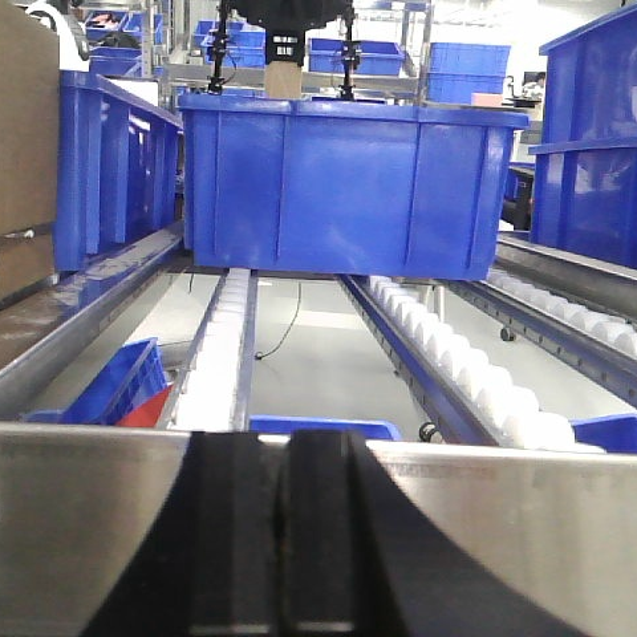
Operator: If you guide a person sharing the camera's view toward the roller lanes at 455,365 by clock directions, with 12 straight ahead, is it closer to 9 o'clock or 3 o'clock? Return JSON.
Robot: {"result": "3 o'clock"}
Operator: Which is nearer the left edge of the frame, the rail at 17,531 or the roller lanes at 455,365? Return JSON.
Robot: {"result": "the rail"}
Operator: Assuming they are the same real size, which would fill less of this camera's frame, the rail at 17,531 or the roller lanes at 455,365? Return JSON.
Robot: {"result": "the roller lanes"}
